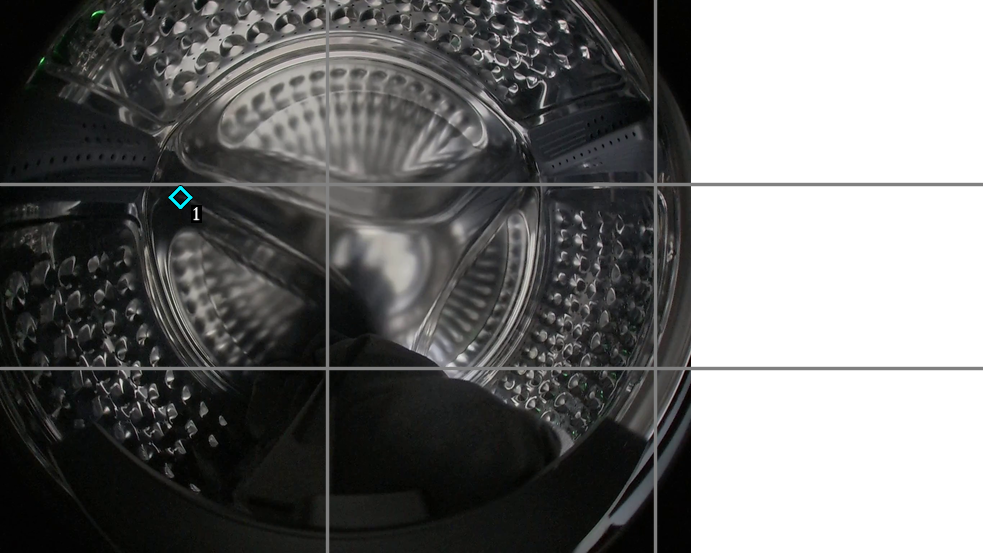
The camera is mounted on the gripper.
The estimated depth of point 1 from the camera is 135mm.
